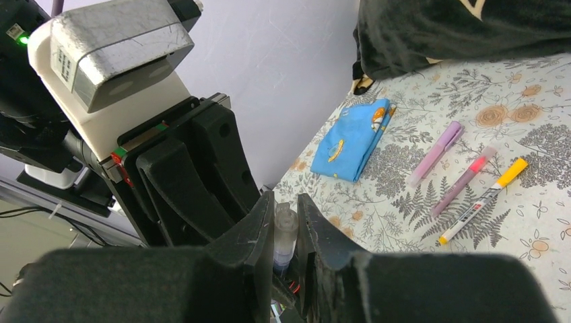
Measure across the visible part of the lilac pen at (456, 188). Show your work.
Actual size ≈ 12.1 cm
Endpoints: (432, 216), (492, 148)
Apparent size = √((492 − 432)² + (216 − 148)²) = 91 px
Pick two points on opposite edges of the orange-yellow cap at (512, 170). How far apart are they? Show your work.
Actual size ≈ 4.0 cm
Endpoints: (499, 184), (524, 160)
Apparent size = √((524 − 499)² + (184 − 160)²) = 35 px
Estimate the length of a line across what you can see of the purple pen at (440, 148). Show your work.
Actual size ≈ 11.6 cm
Endpoints: (411, 185), (460, 123)
Apparent size = √((460 − 411)² + (185 − 123)²) = 79 px
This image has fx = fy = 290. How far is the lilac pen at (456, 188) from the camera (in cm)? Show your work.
Distance from the camera = focal length × actual size / apparent size = 290 × 12.1 / 91 = 38.6 cm
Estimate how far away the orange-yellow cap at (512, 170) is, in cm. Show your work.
Distance from the camera = focal length × actual size / apparent size = 290 × 4.0 / 35 = 33.1 cm
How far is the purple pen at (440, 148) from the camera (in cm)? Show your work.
Distance from the camera = focal length × actual size / apparent size = 290 × 11.6 / 79 = 42.6 cm
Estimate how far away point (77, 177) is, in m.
0.41
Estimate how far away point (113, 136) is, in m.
0.14
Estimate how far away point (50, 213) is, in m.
0.61
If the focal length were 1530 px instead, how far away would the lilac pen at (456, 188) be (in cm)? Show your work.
Distance from the camera = focal length × actual size / apparent size = 1530 × 12.1 / 91 = 203.4 cm
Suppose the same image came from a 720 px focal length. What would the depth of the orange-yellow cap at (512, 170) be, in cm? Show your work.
Distance from the camera = focal length × actual size / apparent size = 720 × 4.0 / 35 = 82.3 cm
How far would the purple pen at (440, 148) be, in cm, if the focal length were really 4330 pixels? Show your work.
Distance from the camera = focal length × actual size / apparent size = 4330 × 11.6 / 79 = 635.8 cm
